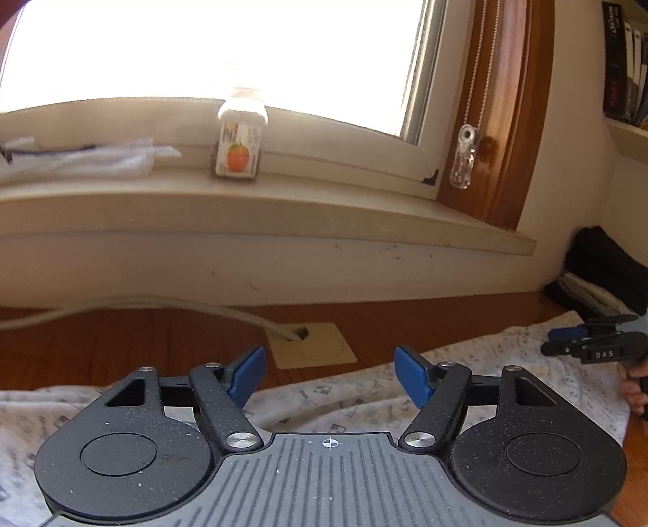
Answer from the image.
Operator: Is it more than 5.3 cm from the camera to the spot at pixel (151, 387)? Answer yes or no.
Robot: Yes.
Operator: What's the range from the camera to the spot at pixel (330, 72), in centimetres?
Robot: 32.1
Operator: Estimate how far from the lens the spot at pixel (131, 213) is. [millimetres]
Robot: 163
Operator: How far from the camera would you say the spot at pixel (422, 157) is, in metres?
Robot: 0.396
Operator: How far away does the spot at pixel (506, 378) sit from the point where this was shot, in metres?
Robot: 0.081
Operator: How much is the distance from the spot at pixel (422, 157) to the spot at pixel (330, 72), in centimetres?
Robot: 17.4
